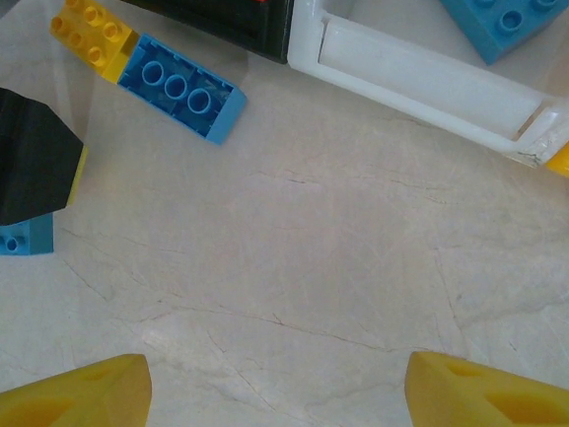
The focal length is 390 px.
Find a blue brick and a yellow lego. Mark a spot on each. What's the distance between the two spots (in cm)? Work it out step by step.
Blue brick: pixel (173, 83), depth ≈ 20.8 cm
Yellow lego: pixel (85, 28), depth ≈ 22.0 cm
Difference across the image ≈ 6.5 cm
Depth difference = 22.0 - 20.8 = 1.2 cm
Total distance = √(difference across the image² + depth difference²) = √(6.5² + 1.2²) = 6.6 cm
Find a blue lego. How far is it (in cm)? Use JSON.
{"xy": [497, 19], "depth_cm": 16.8}
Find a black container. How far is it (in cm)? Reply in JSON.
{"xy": [251, 24], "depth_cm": 17.9}
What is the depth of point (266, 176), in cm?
21.8
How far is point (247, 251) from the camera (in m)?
0.222
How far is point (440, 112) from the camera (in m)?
0.165
